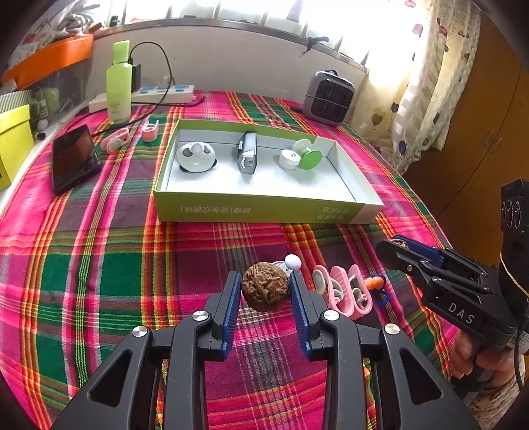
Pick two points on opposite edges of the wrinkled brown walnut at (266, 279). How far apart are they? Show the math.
Actual size ≈ 2.9 cm
Edge pixels: (265, 261), (268, 311)
Apparent size = sqrt((268 - 265)^2 + (311 - 261)^2) = 50 px
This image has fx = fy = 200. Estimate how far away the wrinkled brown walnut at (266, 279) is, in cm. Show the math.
Distance = focal length * actual size / apparent size = 200 * 2.9 / 50 = 11.6 cm
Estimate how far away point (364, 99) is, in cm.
60.8
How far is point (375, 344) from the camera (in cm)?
6.2
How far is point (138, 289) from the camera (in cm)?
12.5
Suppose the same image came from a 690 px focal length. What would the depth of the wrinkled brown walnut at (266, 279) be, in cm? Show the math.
Distance = focal length * actual size / apparent size = 690 * 2.9 / 50 = 40.0 cm
